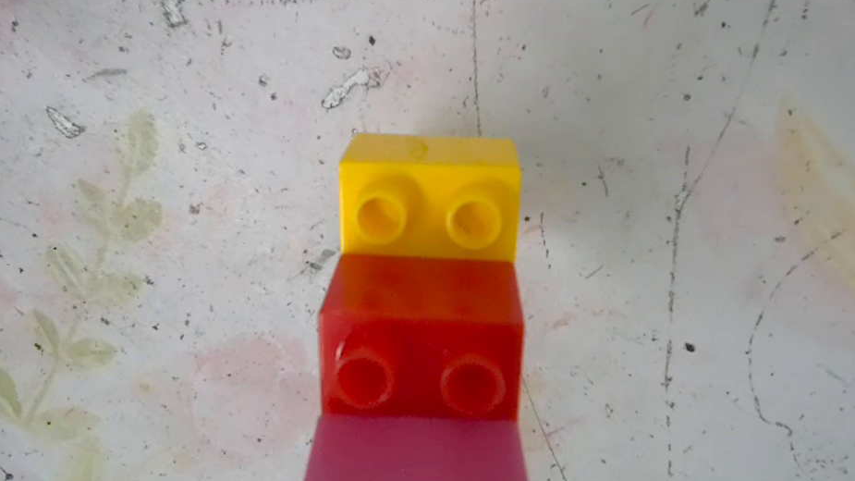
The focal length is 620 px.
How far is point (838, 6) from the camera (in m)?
0.198
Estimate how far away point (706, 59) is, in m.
0.207
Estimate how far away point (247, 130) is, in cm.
23.0
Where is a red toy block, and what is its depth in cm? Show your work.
Location: (422, 320)
Edge pixels: (320, 332), (522, 340)
Span in pixels = √((522 − 320)² + (340 − 332)²) = 202 px
Physical span ≈ 3.1 cm
Depth = focal length × physical span / span in pixels = 620 × 3.1 / 202 = 9.5 cm
